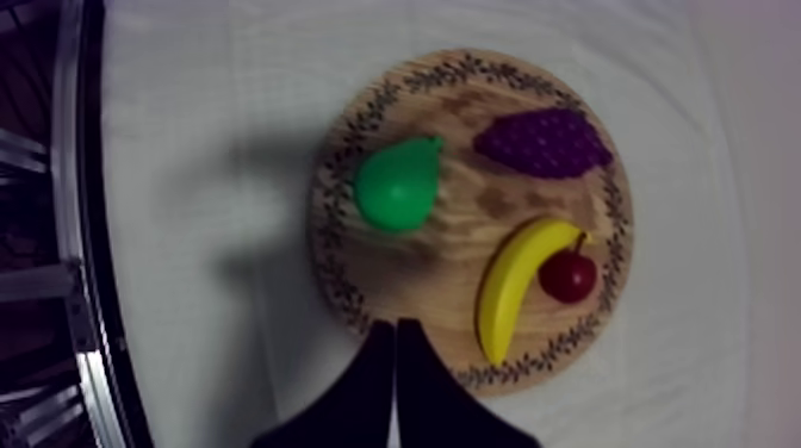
Q1. Width across the grape at pixel column 542, row 141, please. Use centimetres.
A1. Approximately 5.9 centimeters.

Q2. Next, the distance between the banana at pixel column 515, row 284 and the small red fruit at pixel column 567, row 275. Use centimetres.
A2. Approximately 4.9 centimeters.

Q3. Work out how far the banana at pixel column 515, row 284 is from the camera's viewpoint. Use centimetres.
A3. Approximately 36.5 centimeters.

